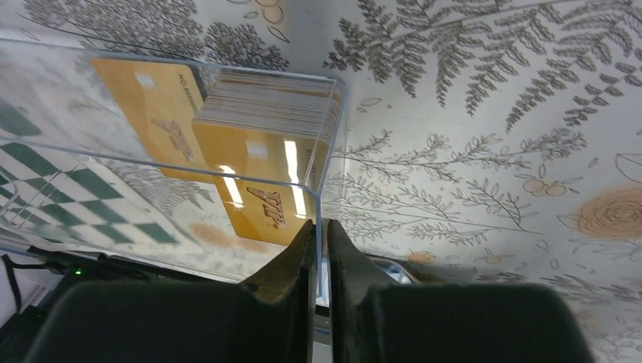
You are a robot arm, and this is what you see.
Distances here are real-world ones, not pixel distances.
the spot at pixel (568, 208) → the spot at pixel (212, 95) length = 7.1 inches
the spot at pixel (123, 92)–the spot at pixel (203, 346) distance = 7.4 inches
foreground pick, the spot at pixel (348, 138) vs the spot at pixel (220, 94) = the spot at pixel (220, 94)
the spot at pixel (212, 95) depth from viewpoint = 5.5 inches
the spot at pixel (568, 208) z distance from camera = 6.5 inches
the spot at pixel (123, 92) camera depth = 6.9 inches
